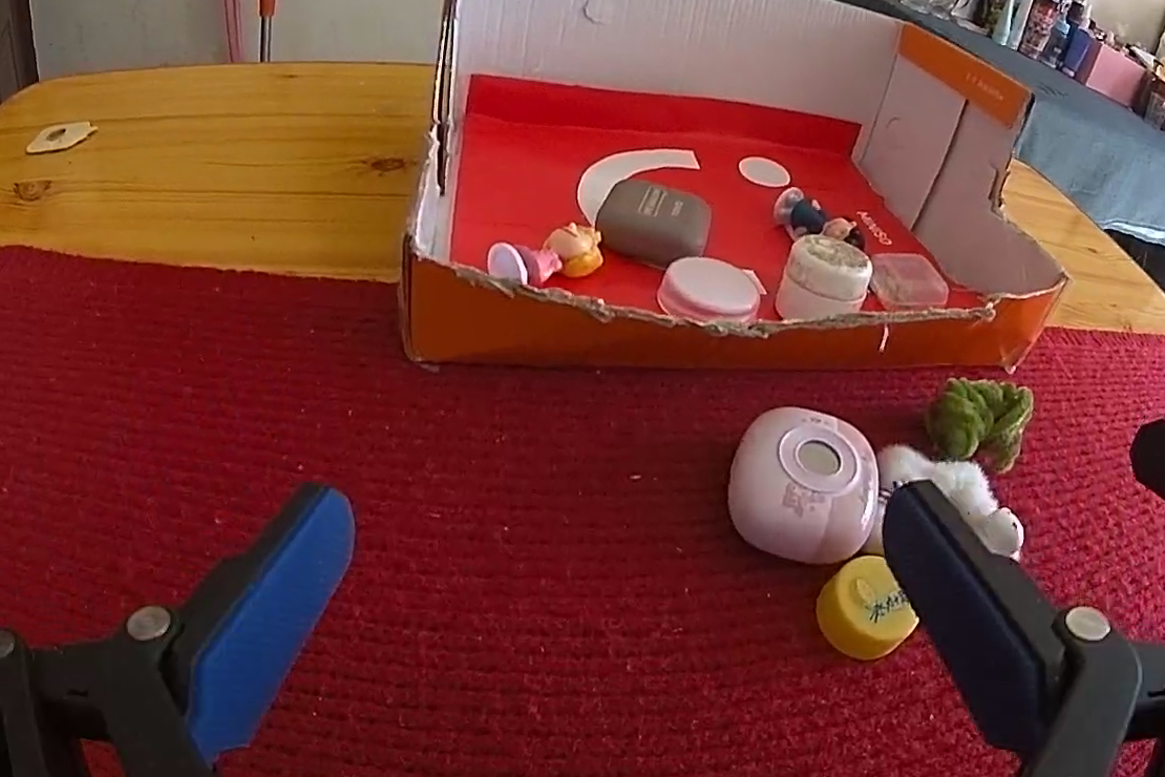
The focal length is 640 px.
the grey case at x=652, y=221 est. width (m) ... 0.048
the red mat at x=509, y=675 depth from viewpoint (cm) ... 13.6
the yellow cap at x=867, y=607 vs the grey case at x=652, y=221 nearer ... yellow cap
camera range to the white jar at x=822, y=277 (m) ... 0.239
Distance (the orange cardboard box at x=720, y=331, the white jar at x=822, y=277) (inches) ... 2.9
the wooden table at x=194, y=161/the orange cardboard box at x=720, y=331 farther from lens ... wooden table
